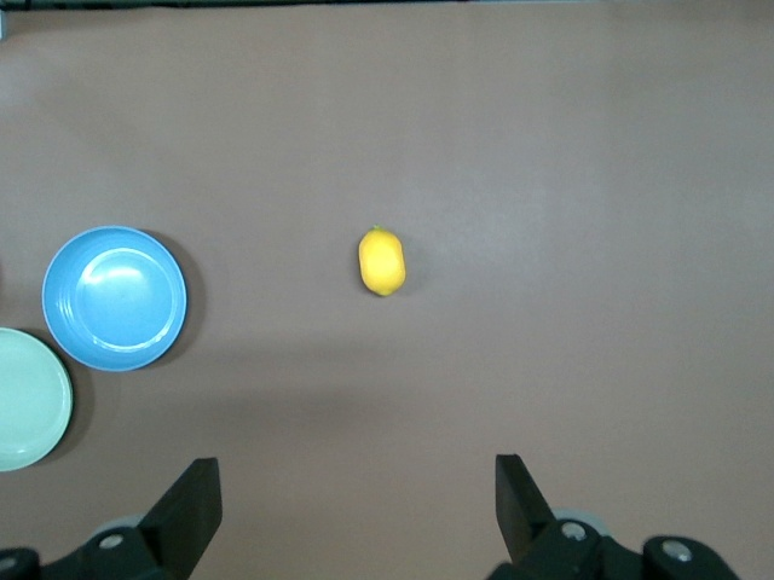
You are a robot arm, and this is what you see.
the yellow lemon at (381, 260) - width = 6.0 centimeters
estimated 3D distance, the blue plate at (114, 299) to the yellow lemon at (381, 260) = 38.5 centimeters
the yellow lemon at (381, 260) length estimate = 8.7 centimeters
